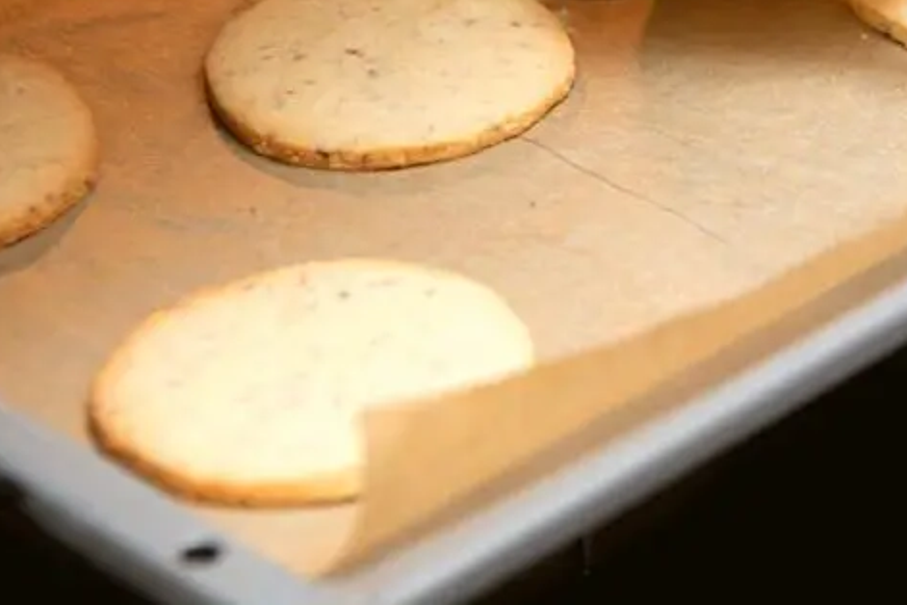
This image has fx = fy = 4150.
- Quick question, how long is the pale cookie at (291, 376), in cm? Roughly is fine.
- The actual length of the pale cookie at (291, 376) is close to 7 centimeters.
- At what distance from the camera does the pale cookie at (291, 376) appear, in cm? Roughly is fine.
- The estimated depth of the pale cookie at (291, 376) from the camera is 70 centimeters.
